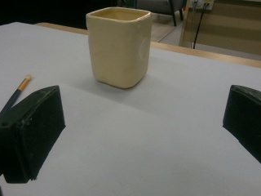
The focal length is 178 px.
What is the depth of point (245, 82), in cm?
32.4
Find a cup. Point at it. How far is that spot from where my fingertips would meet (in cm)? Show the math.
Where the fingertips would meet: pixel (144, 111), depth ≈ 11.2 cm
Cup: pixel (119, 46), depth ≈ 25.3 cm
Ahead = object depth - fingertip depth = 25.3 - 11.2 = 14.1 cm
Right of the fingertips ≈ -2.5 cm
Down from the fingertips ≈ -8.2 cm
Straight-line distance = √(ahead² + right² + down²) = √(14.1² + (-2.5)² + (-8.2)²) = 16.5 cm
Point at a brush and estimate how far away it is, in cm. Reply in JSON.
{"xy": [13, 98], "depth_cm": 26.6}
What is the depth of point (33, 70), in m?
0.349
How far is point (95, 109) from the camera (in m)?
0.256
